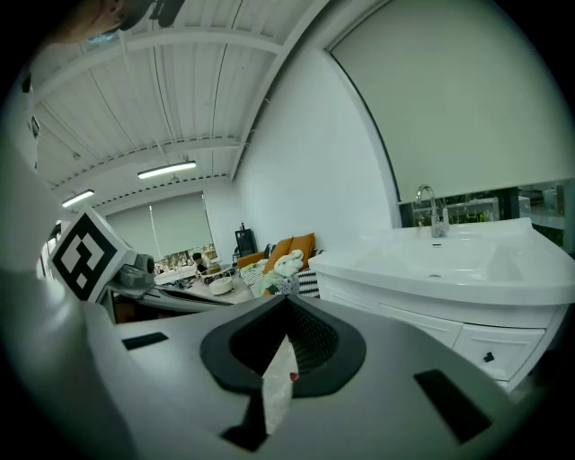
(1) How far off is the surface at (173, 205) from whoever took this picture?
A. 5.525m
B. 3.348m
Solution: B.
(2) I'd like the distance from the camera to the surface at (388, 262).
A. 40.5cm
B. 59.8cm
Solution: A.
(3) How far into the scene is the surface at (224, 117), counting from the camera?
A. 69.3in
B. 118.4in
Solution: A.
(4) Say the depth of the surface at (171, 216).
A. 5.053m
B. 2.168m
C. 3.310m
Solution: C.
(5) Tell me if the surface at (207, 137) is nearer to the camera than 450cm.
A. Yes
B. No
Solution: A.
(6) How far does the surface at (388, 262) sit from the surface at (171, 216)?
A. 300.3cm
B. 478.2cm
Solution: B.
